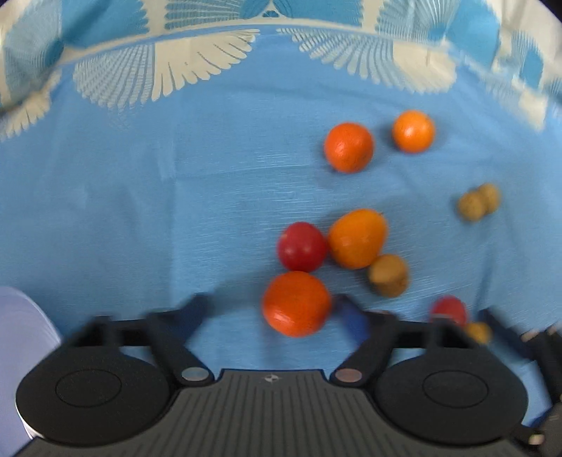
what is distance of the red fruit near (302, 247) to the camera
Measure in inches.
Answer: 5.8
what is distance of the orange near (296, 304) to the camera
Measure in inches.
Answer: 5.1
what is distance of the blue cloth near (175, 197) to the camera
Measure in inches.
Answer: 7.1
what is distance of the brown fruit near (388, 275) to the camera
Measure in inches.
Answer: 5.6
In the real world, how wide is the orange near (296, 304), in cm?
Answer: 3.6
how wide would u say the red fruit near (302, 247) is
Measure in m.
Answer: 0.029
